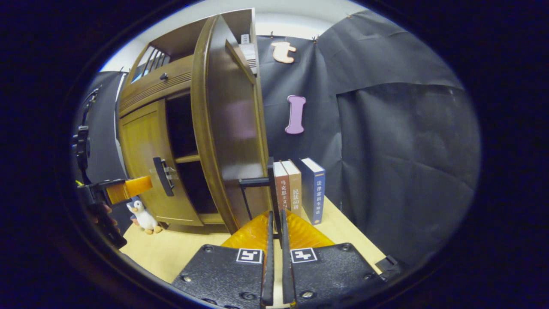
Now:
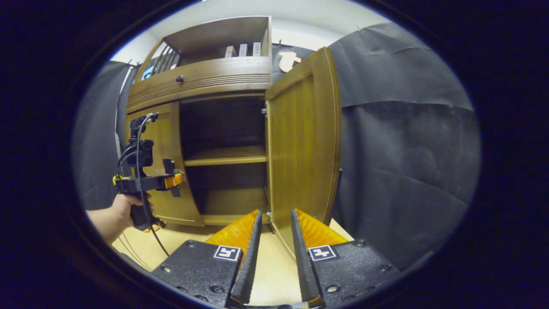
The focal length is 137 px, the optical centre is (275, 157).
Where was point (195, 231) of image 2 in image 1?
[196, 231]
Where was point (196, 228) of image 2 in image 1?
[196, 228]
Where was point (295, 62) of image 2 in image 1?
[289, 52]
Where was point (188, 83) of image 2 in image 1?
[172, 79]
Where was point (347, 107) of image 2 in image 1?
[348, 93]
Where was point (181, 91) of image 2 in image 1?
[166, 88]
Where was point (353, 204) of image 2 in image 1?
[363, 196]
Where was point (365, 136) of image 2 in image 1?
[371, 121]
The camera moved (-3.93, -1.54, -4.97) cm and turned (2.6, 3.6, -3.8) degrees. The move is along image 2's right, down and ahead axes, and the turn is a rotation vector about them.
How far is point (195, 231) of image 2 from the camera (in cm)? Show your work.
In image 1: (196, 231)
Lens distortion: too large to triangulate
Estimated depth ~ 49.2 cm
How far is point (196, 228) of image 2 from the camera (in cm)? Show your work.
In image 1: (196, 228)
Lens distortion: too large to triangulate
Estimated depth ~ 51.3 cm
